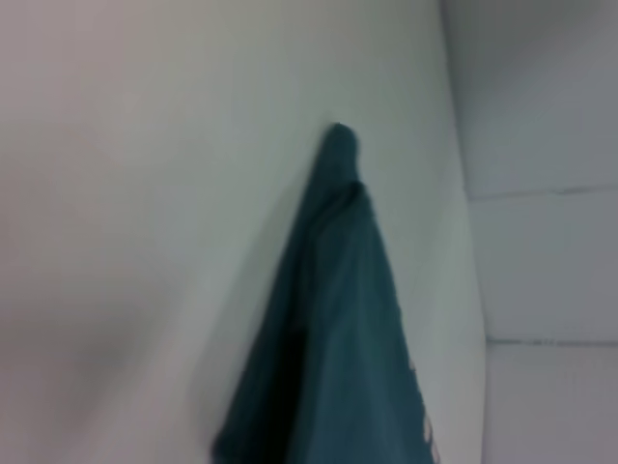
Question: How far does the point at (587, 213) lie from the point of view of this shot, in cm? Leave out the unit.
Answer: 102.9

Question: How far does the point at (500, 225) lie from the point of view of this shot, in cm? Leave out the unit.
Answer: 109.3

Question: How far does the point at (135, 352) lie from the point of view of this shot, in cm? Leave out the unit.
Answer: 18.2

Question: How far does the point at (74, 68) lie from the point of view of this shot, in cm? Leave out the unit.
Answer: 16.7

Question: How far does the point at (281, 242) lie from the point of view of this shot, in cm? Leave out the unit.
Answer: 29.2

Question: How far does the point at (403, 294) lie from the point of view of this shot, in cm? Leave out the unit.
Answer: 54.1

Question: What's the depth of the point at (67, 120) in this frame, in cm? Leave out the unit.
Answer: 16.3

